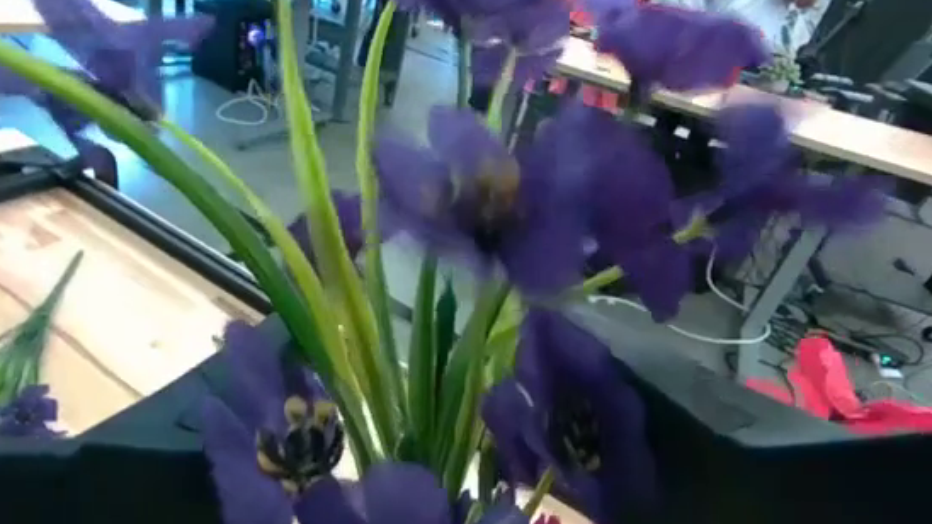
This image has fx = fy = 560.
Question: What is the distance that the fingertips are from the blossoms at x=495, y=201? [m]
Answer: 0.040

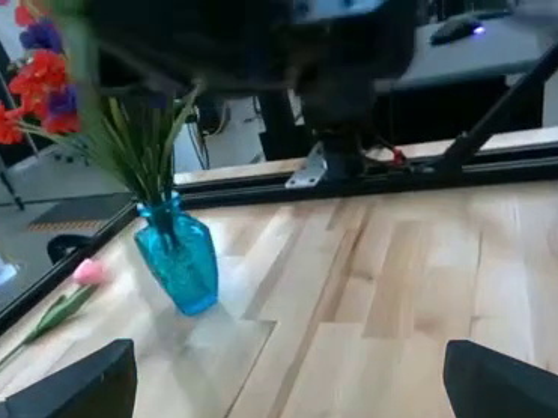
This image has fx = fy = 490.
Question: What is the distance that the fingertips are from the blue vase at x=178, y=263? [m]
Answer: 0.411

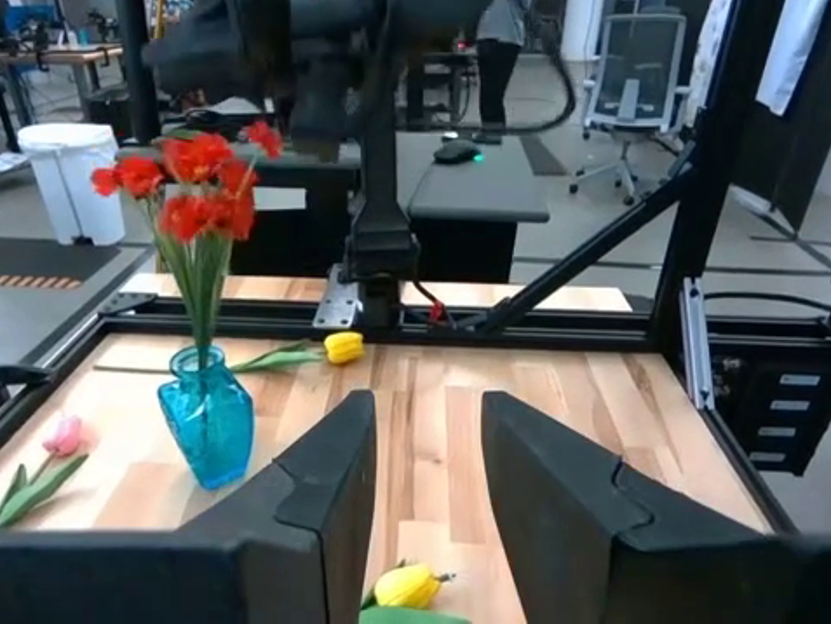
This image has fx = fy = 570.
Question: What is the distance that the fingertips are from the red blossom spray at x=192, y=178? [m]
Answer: 0.393

